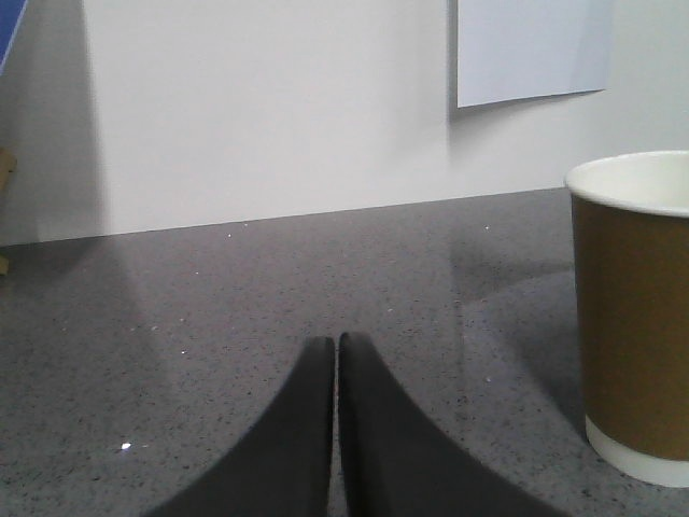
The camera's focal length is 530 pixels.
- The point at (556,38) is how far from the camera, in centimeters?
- 57.8 centimeters
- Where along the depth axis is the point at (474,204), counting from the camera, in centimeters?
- 58.7 centimeters
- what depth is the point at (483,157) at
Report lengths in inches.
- 25.1 inches
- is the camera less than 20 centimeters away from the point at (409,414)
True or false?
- true
